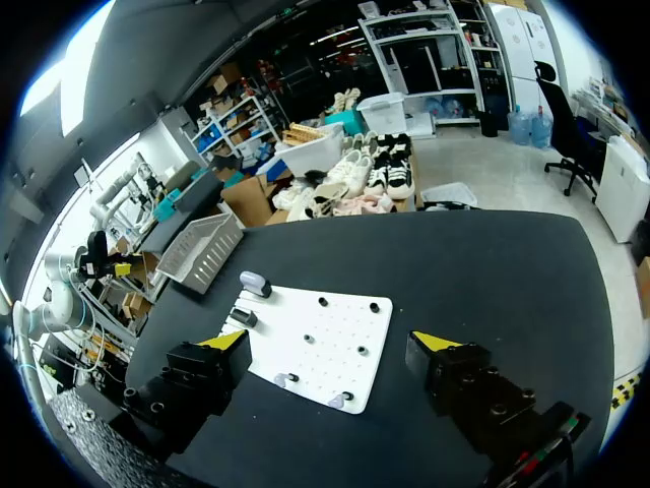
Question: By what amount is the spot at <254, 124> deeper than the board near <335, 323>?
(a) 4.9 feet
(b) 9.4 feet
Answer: (b) 9.4 feet

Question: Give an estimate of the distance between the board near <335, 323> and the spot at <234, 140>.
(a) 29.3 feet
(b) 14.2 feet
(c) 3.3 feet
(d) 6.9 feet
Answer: (b) 14.2 feet

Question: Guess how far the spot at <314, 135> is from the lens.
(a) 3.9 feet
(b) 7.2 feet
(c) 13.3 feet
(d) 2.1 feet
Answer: (a) 3.9 feet

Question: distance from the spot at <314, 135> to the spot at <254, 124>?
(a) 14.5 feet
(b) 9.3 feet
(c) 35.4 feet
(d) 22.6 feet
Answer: (b) 9.3 feet

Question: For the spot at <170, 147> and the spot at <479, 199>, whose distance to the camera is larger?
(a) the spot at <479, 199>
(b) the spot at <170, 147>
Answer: (b) the spot at <170, 147>

